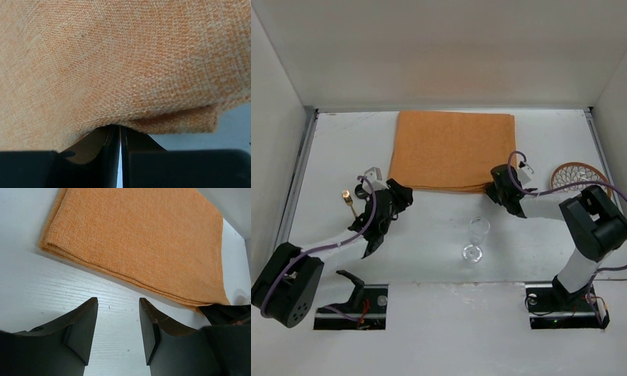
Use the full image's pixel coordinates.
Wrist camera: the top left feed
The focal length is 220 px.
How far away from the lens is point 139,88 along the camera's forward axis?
111 mm

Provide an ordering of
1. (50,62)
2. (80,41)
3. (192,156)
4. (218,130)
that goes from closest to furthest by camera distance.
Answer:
(192,156), (218,130), (80,41), (50,62)

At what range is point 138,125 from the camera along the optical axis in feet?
0.38

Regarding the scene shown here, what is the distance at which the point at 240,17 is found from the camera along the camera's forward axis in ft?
0.29

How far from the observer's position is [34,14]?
17.2cm

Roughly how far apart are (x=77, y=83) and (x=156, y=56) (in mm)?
71

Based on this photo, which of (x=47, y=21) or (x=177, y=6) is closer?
(x=177, y=6)

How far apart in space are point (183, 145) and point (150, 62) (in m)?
0.06

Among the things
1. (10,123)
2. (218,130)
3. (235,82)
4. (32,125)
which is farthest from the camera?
(10,123)

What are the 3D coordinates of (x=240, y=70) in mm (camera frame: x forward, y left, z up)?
(94, -51, 10)

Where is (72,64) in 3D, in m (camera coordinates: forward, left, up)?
(0.162, 0.039, 0.022)

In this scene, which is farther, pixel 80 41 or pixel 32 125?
pixel 32 125

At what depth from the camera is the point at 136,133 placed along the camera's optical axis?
0.10 m

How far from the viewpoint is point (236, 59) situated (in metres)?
0.09

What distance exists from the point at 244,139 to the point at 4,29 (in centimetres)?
21.7

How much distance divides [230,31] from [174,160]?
77mm

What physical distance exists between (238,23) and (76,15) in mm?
102

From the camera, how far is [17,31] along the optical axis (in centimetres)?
19.3

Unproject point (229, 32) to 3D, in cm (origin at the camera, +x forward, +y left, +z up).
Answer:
(9.0, -4.4, 2.6)

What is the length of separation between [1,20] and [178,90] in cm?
18.8

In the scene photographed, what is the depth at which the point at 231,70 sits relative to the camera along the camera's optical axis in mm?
95

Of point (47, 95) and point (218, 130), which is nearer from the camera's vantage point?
point (218, 130)

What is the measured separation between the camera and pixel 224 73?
0.10 meters
